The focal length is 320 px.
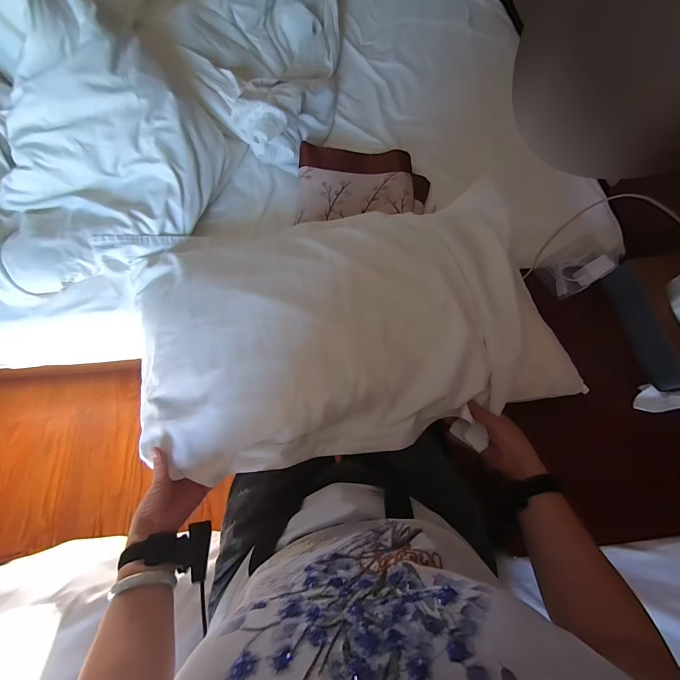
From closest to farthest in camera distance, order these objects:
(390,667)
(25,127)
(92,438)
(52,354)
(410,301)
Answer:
(390,667) < (410,301) < (25,127) < (52,354) < (92,438)

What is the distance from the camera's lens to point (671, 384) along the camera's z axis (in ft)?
1.830

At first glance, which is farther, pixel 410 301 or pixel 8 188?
pixel 8 188

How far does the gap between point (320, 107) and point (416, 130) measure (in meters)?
0.252

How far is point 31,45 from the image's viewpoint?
52.5cm

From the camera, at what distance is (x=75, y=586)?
478mm

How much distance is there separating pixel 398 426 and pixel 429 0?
1.432 metres

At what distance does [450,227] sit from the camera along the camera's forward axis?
1.803ft

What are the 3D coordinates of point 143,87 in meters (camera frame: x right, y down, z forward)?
(-0.347, -0.445, 0.565)

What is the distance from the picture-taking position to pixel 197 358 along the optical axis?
1.567ft

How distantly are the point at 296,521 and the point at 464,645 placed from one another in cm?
24.1

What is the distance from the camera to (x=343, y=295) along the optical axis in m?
0.488

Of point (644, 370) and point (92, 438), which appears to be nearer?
point (644, 370)

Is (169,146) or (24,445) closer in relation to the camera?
(169,146)

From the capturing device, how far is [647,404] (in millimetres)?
577

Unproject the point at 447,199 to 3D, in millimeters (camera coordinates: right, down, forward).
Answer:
(259, -337, 766)

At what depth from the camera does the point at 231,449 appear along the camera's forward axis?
489mm

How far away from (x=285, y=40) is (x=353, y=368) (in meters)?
0.920

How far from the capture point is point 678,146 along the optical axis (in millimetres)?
633

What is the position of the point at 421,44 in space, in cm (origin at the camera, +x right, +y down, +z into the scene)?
(24.7, -89.7, 96.9)

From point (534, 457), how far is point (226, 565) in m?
0.440

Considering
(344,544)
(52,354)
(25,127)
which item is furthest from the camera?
(52,354)

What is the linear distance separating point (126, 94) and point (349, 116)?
51.4cm
